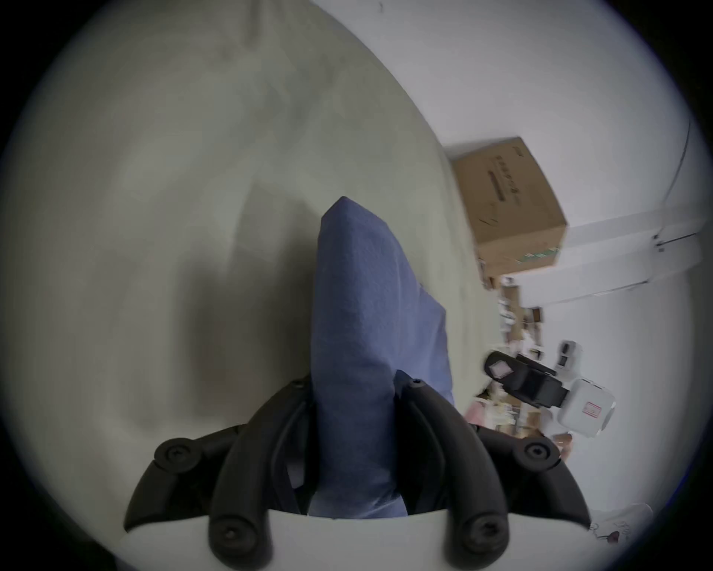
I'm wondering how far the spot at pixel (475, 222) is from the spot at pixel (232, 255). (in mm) about 1084 mm
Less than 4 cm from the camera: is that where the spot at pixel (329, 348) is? no
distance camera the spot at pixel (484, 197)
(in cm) about 89.5 cm
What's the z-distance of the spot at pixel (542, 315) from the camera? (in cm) about 212.3 cm
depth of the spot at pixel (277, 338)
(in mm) about 106 mm
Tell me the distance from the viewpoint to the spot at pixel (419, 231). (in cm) about 29.7 cm
